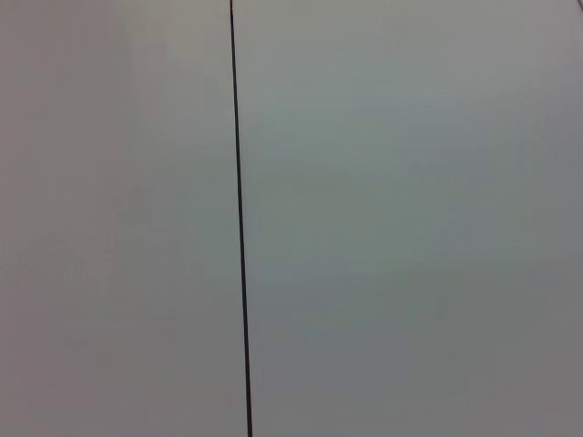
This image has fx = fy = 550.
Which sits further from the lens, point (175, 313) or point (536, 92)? point (536, 92)
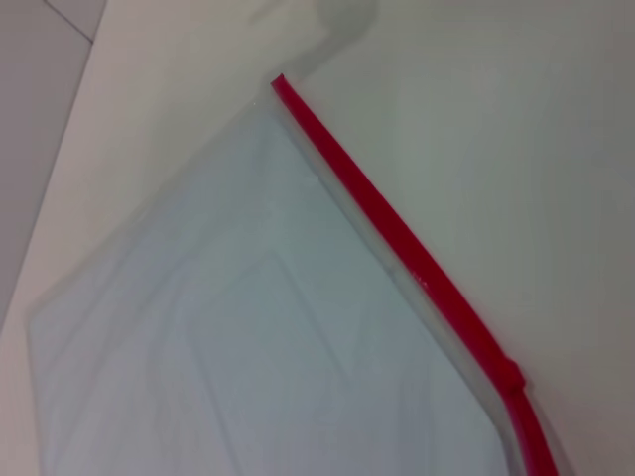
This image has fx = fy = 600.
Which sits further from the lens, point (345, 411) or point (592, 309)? point (345, 411)
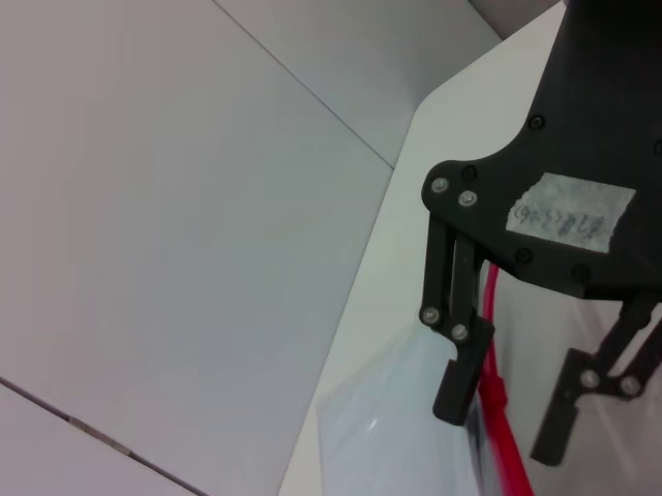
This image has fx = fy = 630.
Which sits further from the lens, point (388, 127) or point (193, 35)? point (388, 127)
